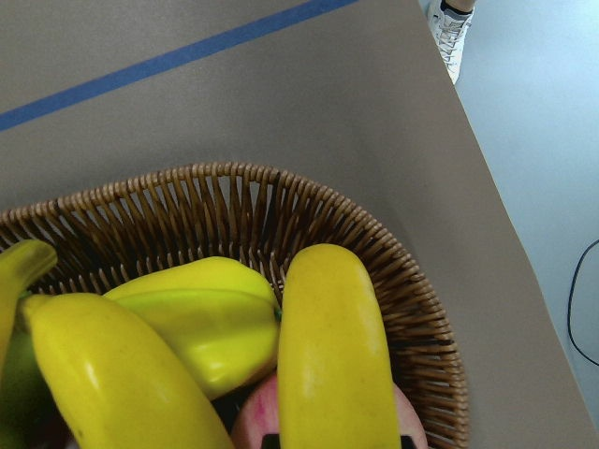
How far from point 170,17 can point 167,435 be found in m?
0.23

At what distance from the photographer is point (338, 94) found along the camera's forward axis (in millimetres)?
252

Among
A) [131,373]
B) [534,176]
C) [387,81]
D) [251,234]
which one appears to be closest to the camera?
[131,373]

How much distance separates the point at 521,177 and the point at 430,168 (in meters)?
1.00

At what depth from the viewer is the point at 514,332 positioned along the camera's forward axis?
0.24 meters

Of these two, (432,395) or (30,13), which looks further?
(30,13)

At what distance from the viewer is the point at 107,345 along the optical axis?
13.9 centimetres

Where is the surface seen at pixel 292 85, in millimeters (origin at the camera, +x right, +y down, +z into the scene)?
(-4, -80, 252)

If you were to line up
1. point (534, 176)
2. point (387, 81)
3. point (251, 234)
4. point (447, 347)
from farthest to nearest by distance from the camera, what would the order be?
point (534, 176)
point (387, 81)
point (251, 234)
point (447, 347)

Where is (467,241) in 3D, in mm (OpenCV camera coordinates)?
(95, 11, 244)

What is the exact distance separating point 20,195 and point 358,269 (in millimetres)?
209

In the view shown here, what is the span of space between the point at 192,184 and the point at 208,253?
47 mm

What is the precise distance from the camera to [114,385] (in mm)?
132

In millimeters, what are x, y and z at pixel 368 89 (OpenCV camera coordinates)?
(40, -78, 252)

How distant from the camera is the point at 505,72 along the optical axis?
1130 millimetres

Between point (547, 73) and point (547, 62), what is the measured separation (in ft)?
0.10

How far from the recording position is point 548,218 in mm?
1108

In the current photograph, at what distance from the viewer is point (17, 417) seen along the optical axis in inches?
6.38

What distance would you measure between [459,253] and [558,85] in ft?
3.70

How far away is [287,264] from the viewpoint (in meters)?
0.23

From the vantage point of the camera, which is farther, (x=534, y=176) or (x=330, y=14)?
(x=534, y=176)

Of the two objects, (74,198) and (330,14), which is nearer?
(74,198)

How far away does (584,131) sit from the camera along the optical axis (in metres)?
1.12
